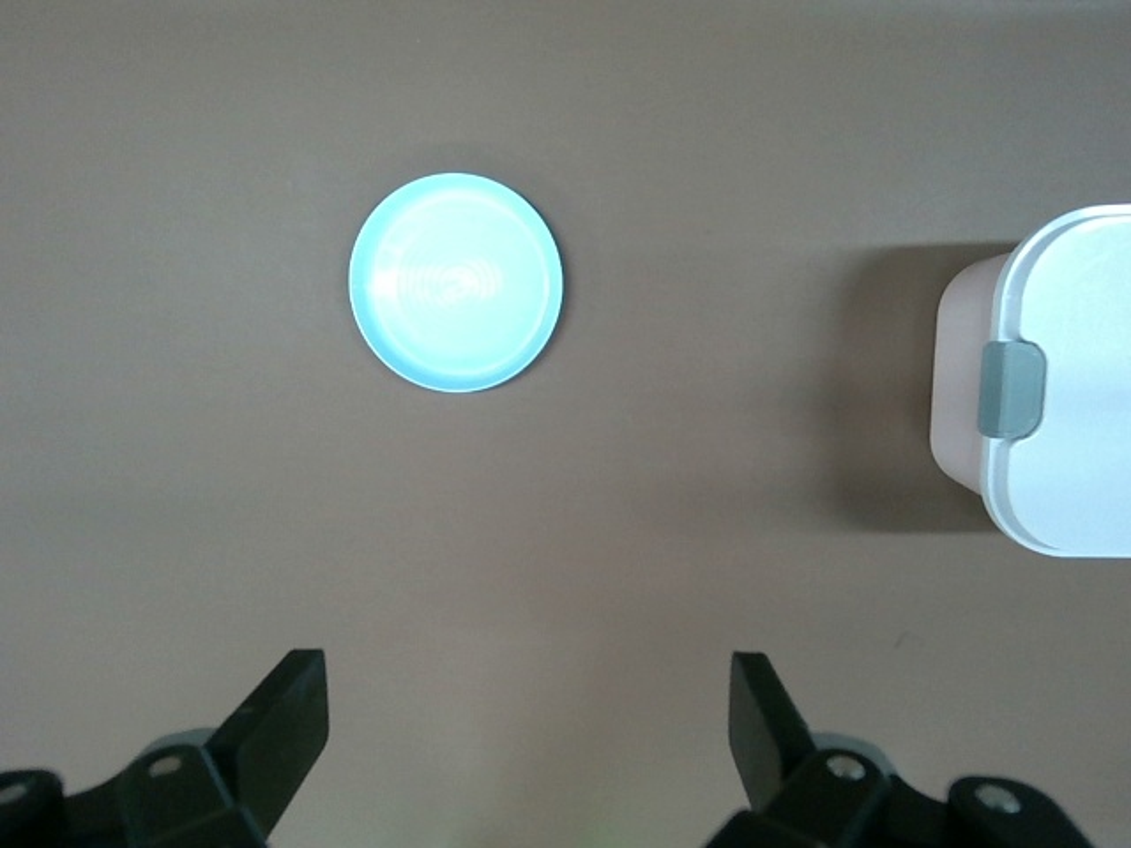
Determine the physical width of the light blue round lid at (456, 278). 0.183 m
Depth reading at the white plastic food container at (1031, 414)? 0.454 m
